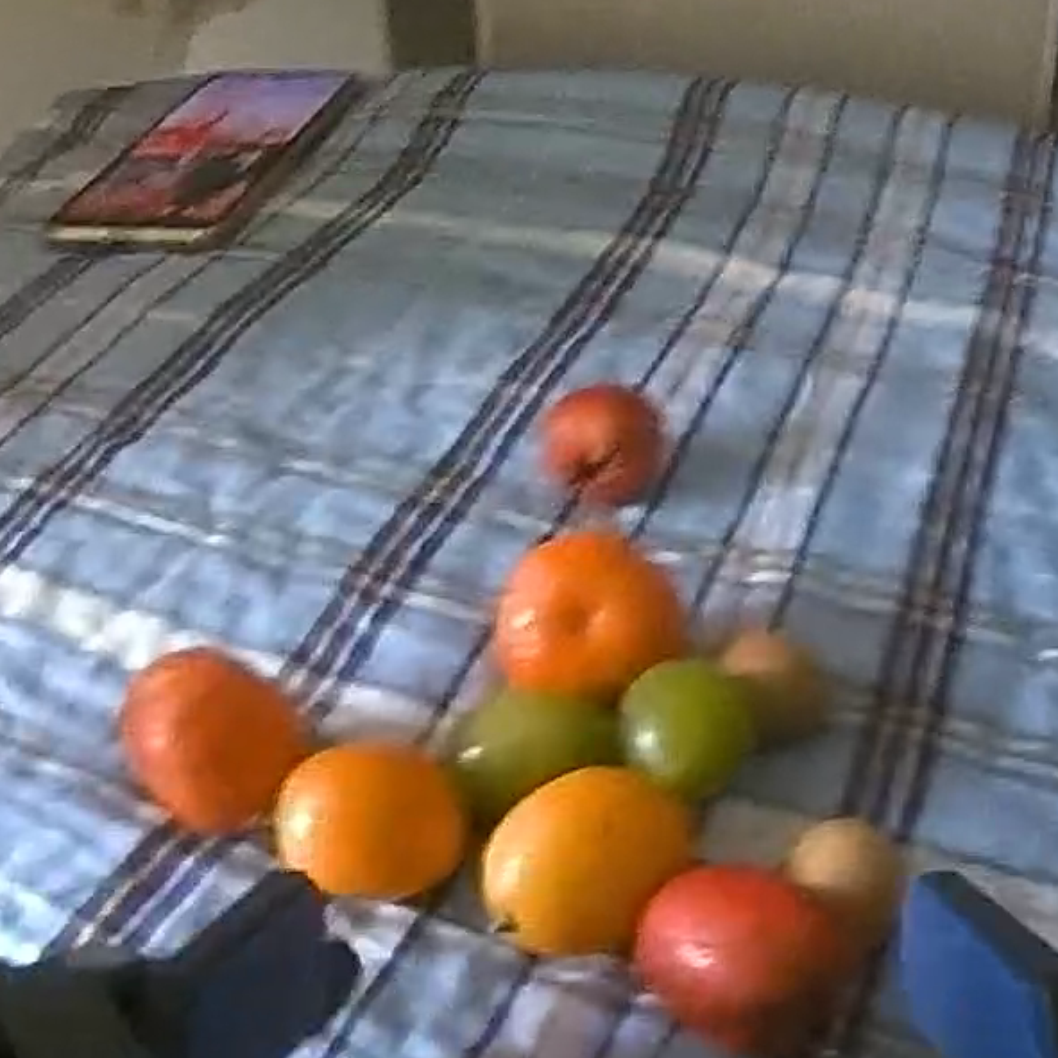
Camera's view: is leftward or rightward the way to push the red fruit at (749, 962) so it ends up touching the round orange fruit at (371, 817)?
(A) leftward (B) rightward
Answer: A
Compared with the spot now at the image centre, does the red fruit at (749, 962) slip out of the picture earlier or later when the camera turns right?
(A) earlier (B) later
Answer: B
Scanning the image column by column from right to left, which do you reach first, the green fruit at (688, 720) or the round orange fruit at (371, 817)?
(A) the green fruit (B) the round orange fruit
Answer: A
